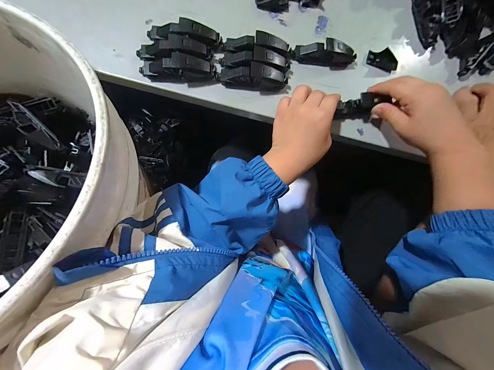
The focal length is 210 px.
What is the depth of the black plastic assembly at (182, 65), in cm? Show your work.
Edges: (139, 68), (215, 71)
Actual size: about 8.3 cm
Size in pixels = sqrt((215 - 139)^2 + (71 - 68)^2) = 76 px
Distance from the camera = focal length * actual size / size in pixels = 210 * 8.3 / 76 = 22.9 cm
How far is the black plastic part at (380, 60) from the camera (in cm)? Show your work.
Edges: (366, 61), (398, 61)
Actual size: about 4.2 cm
Size in pixels = 398 - 366 = 32 px
Distance from the camera = focal length * actual size / size in pixels = 210 * 4.2 / 32 = 27.6 cm
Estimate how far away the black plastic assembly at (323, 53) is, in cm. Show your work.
Edges: (292, 49), (356, 58)
Actual size: about 7.9 cm
Size in pixels = sqrt((356 - 292)^2 + (58 - 49)^2) = 65 px
Distance from the camera = focal length * actual size / size in pixels = 210 * 7.9 / 65 = 25.5 cm
